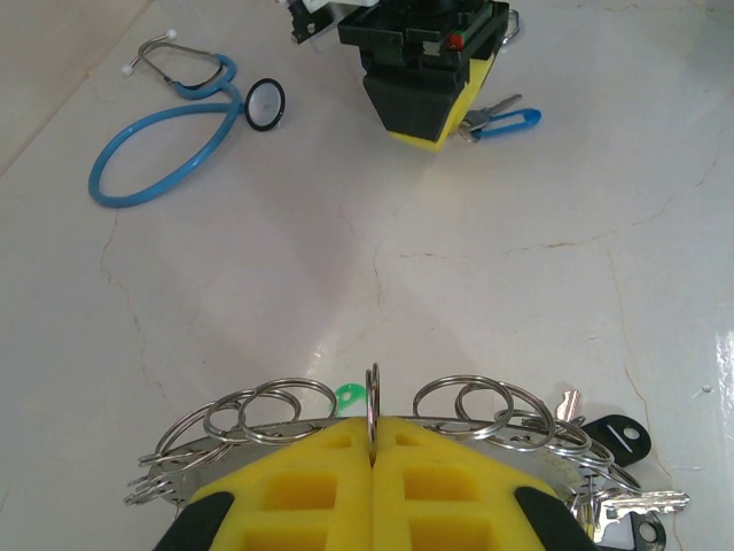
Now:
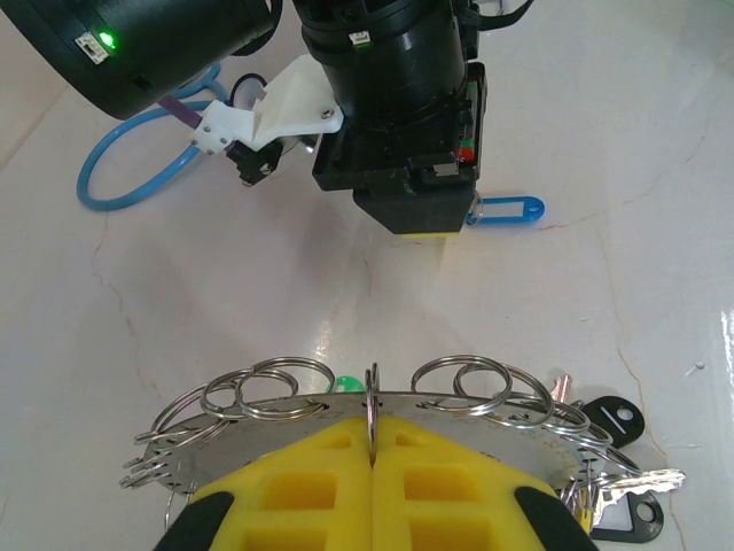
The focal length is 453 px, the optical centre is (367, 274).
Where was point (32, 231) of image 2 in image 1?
[42, 224]
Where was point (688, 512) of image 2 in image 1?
[692, 535]
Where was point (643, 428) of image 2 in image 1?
[649, 448]
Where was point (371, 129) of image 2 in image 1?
moved
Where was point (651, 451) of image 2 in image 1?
[657, 472]
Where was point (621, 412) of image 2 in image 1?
[627, 431]
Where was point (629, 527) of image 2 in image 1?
[631, 546]
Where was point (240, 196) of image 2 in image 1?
[251, 200]
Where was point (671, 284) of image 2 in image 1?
[679, 306]
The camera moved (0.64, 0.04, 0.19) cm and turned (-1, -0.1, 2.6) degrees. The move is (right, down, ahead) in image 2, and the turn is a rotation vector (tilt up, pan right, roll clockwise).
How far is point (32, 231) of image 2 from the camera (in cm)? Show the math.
In image 1: (42, 224)
Lens distortion: small
Without the rotation = (42, 224) rotated by (1, 0.1, -2.6) degrees = (41, 231)
Parallax in x = 41 - 32 = 9 px, too small to triangulate
Depth: about 42.5 cm
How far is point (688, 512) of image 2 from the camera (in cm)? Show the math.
In image 1: (692, 535)
Lens distortion: small
Without the rotation = (692, 535) rotated by (1, 0.1, -2.6) degrees = (701, 510)
Parallax in x = 701 - 688 = 13 px
Pixels from centre = 701 - 367 = 334 px
Depth = (focal length * move right - pixels from centre * move ahead) / parallax = (453 * 0.64 - 334 * 0.19) / 13 = (289.92 - 63.46) / 13 = 226.46 / 13 = 17.4 cm
